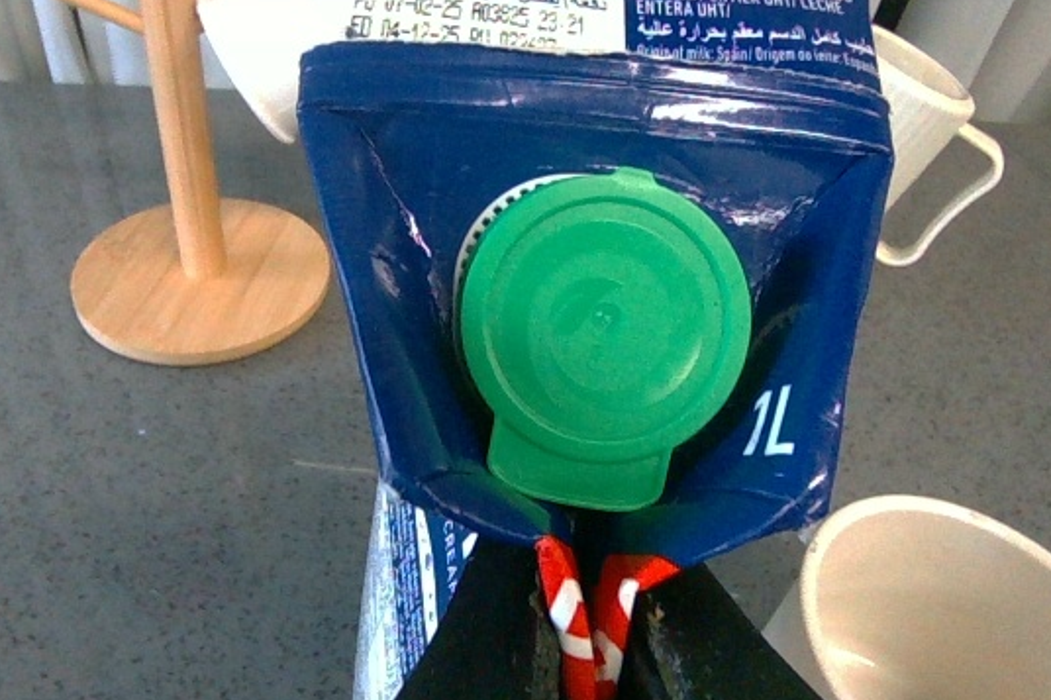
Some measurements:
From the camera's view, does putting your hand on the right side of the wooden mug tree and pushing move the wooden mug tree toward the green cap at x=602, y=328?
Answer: No.
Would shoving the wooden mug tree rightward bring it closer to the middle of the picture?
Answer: Yes.
